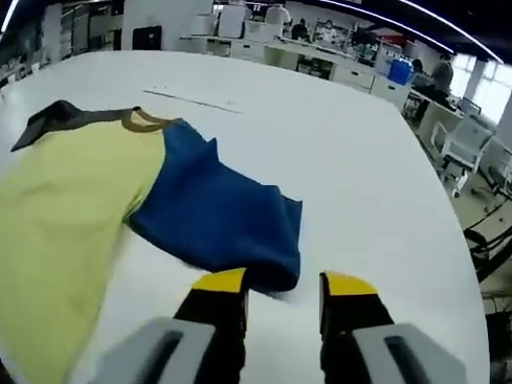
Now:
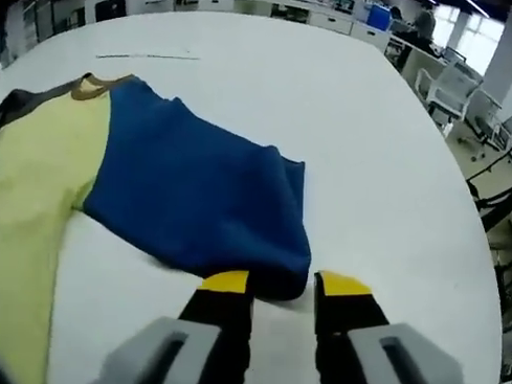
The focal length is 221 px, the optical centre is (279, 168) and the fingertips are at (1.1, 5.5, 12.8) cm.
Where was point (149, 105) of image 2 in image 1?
[194, 146]
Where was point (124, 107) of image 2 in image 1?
[175, 146]
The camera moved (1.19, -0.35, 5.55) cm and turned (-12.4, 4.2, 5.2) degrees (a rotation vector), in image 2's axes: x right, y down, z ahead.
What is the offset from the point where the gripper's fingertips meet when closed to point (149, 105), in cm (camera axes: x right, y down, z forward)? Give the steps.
Match in image 1: (194, 146)
Lens distortion: too large to triangulate
Estimated depth ≈ 21.3 cm
Right of the camera ≈ -14.9 cm
Down from the camera ≈ -7.3 cm
Offset = (right, down, depth) - fingertips = (-14.9, -7.3, 21.3) - (1.1, 5.5, 12.8) = (-16.0, -12.8, 8.5) cm
If I closed now, would that point be between the fingertips? no
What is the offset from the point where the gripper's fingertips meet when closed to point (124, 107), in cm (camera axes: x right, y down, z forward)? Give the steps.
Match in image 1: (175, 146)
Lens distortion: too large to triangulate
Estimated depth ≈ 20.5 cm
Right of the camera ≈ -18.3 cm
Down from the camera ≈ -7.2 cm
Offset = (right, down, depth) - fingertips = (-18.3, -7.2, 20.5) - (1.1, 5.5, 12.8) = (-19.4, -12.7, 7.7) cm
If I closed now, would that point be between the fingertips? no
